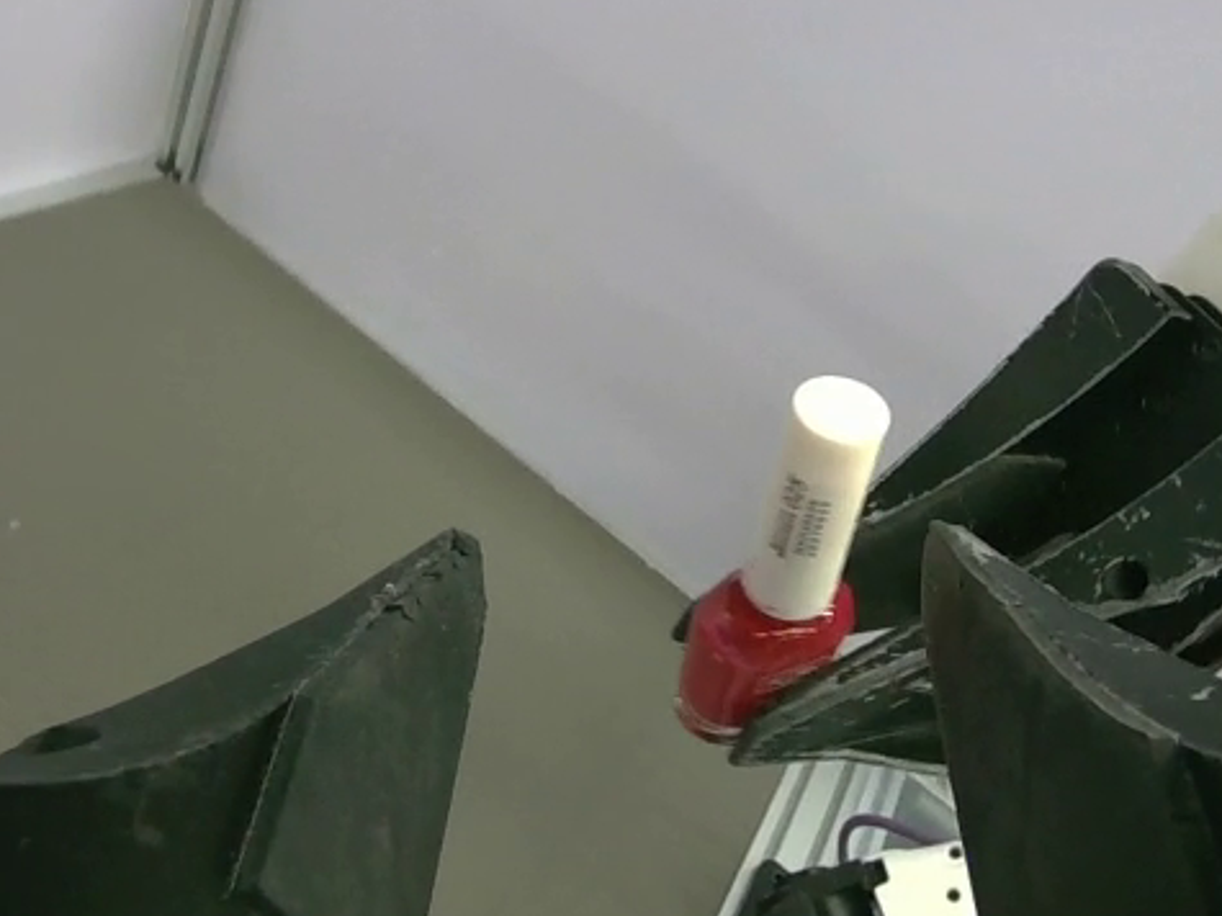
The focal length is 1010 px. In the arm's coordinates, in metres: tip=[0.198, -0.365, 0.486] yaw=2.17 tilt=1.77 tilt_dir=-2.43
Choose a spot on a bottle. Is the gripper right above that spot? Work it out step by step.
Bottle: at (762, 647)
Where the gripper would land: below the image
Offset right in the image ≈ 0.026 m
Offset up in the image ≈ 0.012 m
Image right, in the arm's axes = (cos(yaw), sin(yaw)) = (cos(2.17), sin(2.17)) = (-0.564, 0.826)
Image up, in the arm's axes = (-sin(yaw), cos(yaw)) = (-0.826, -0.564)
Move = offset right × image right + offset up × image up = 0.026 × (-0.564, 0.826) + 0.012 × (-0.826, -0.564) = (-0.025, 0.015) m
Goal = tip + move = (0.198, -0.365) + (-0.025, 0.015) = (0.173, -0.350) m
Distance to move = √((-0.025)² + 0.015²) = 0.029 m
Lined up (within 0.02 m)? 0.029 ≥ 0.02, so no
